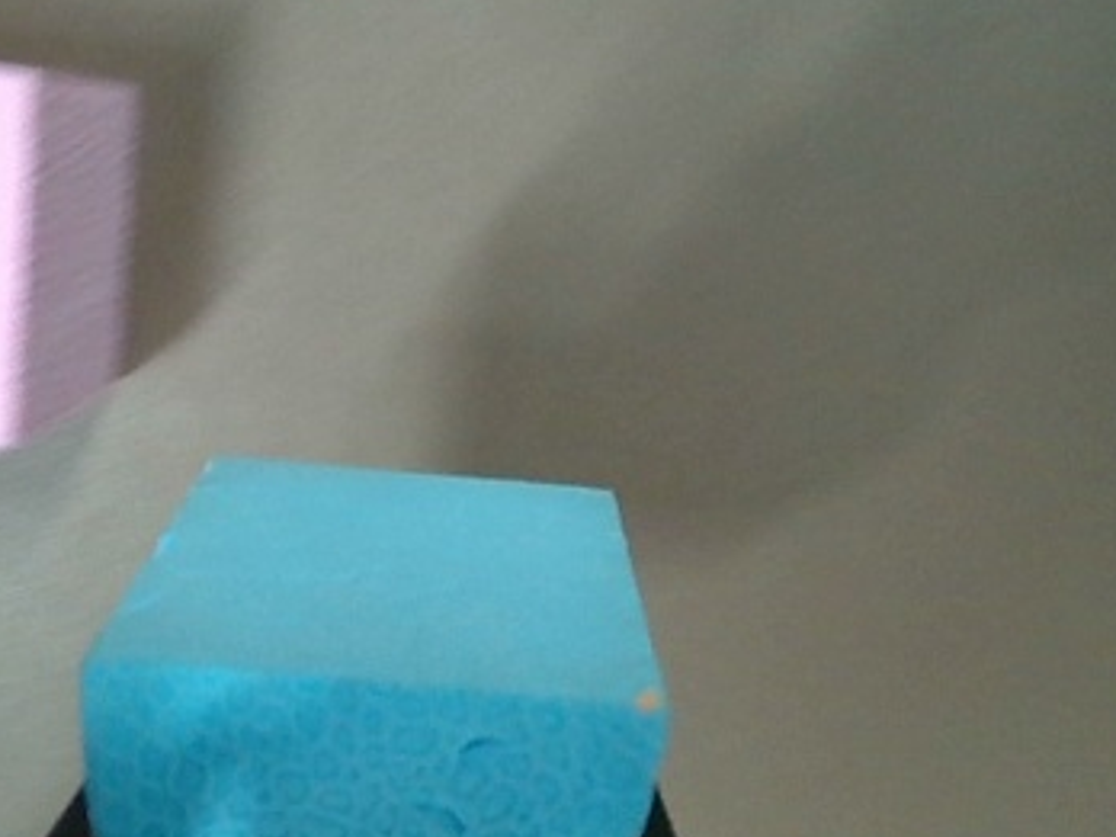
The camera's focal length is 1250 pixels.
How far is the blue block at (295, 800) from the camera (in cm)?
12.8
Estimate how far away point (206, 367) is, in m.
0.256
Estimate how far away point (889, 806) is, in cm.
26.8
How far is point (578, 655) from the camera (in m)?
0.131
